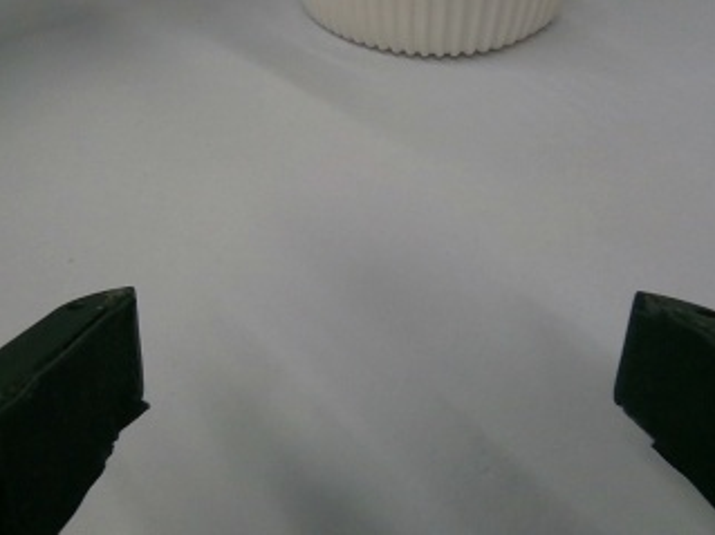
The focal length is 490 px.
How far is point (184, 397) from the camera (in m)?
0.138
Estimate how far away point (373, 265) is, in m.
0.160
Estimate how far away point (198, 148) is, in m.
0.209
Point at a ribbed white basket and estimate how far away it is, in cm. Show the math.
Pixel: (426, 25)
Edges: (323, 26), (543, 26)
Span in the image = 543 - 323 = 220 px
True span: about 10.9 cm
Distance from the camera = focal length * true span / span in the image = 490 * 10.9 / 220 = 24.3 cm
